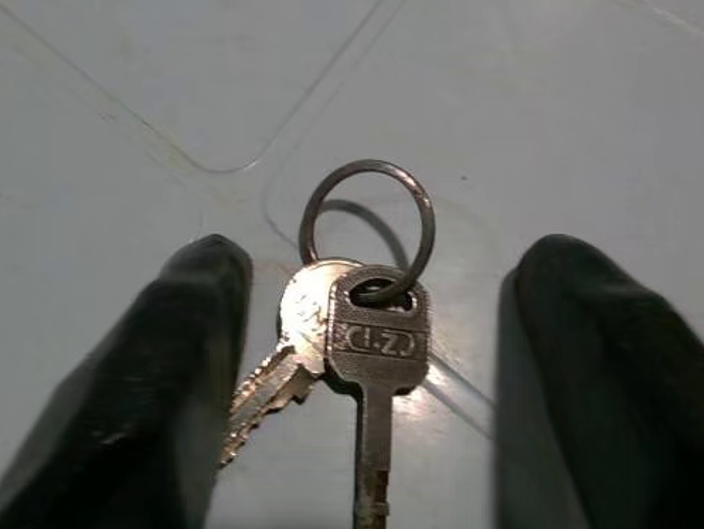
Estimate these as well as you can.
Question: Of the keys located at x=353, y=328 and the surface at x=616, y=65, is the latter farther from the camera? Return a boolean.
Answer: True

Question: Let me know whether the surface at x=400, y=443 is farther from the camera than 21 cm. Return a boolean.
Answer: False

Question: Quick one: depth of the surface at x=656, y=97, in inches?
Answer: Estimated at 5.2 in.

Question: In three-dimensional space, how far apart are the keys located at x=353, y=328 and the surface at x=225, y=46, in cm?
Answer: Close to 7.4 cm.

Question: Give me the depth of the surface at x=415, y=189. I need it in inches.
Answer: Estimated at 4.6 in.

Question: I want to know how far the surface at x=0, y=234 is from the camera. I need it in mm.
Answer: About 111 mm.

